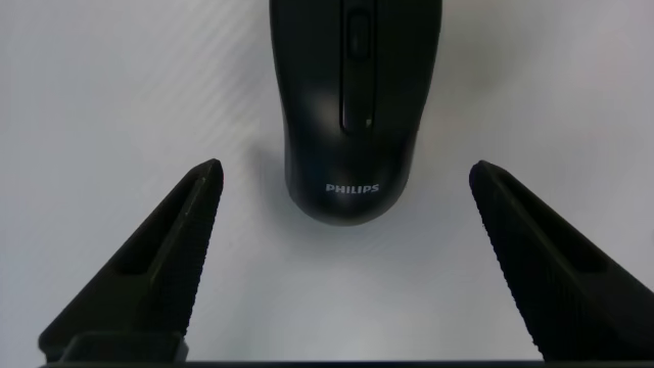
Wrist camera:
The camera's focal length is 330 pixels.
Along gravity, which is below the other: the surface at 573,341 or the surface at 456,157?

The surface at 456,157

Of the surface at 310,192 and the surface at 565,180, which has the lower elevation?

The surface at 565,180

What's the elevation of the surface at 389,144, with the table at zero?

About 3.3 cm

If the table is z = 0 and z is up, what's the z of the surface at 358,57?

About 3.2 cm

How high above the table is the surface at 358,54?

About 3.1 cm

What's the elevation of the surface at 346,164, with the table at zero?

About 3.4 cm

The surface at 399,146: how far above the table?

About 3.1 cm

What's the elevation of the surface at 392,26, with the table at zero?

About 2.9 cm

